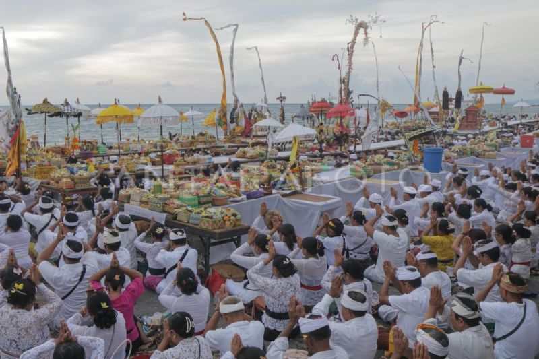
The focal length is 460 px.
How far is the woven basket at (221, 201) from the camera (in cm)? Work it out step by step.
Edge pixels: (211, 201), (228, 201)
True span ~ 33.6 cm
Span in the image = 228 - 211 = 17 px
Depth = focal length * true span / span in the image = 460 * 33.6 / 17 = 909.2 cm
